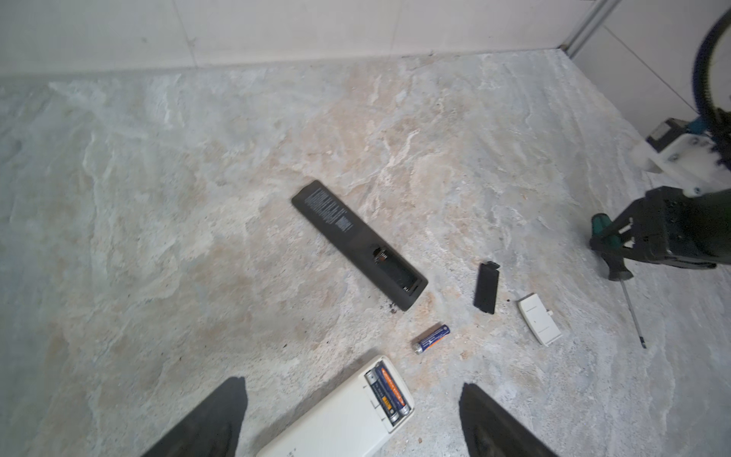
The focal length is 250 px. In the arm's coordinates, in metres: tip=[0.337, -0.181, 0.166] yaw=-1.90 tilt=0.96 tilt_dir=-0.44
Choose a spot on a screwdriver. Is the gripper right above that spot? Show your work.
Screwdriver: pixel (620, 273)
Spot straight below the gripper: (324, 389)
Error right in the picture ≈ 0.366 m
Error up in the picture ≈ 0.116 m
Picture right, in the arm's axes = (cos(yaw), sin(yaw)) = (cos(-1.90), sin(-1.90)) = (-0.323, -0.946)
Picture up, in the arm's axes = (-sin(yaw), cos(yaw)) = (0.946, -0.323)
Move = error right · picture right + error up · picture up = 0.366 · (-0.323, -0.946) + 0.116 · (0.946, -0.323) = (-0.008, -0.384) m
Goal = tip + move = (0.337, -0.181) + (-0.008, -0.384) = (0.329, -0.565) m
Length of the move = √((-0.008)² + (-0.384)²) = 0.384 m
Lined up (within 0.02 m)? 0.384 ≥ 0.02, so no
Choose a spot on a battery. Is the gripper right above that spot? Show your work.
Battery: pixel (420, 346)
Spot straight below the gripper: (324, 389)
Error right in the picture ≈ 0.093 m
Error up in the picture ≈ 0.034 m
Picture right, in the arm's axes = (cos(yaw), sin(yaw)) = (cos(-1.90), sin(-1.90)) = (-0.323, -0.946)
Picture up, in the arm's axes = (-sin(yaw), cos(yaw)) = (0.946, -0.323)
Move = error right · picture right + error up · picture up = 0.093 · (-0.323, -0.946) + 0.034 · (0.946, -0.323) = (0.002, -0.099) m
Goal = tip + move = (0.337, -0.181) + (0.002, -0.099) = (0.339, -0.280) m
Length of the move = √(0.002² + (-0.099)²) = 0.099 m
Lined up (within 0.02 m)? 0.099 ≥ 0.02, so no
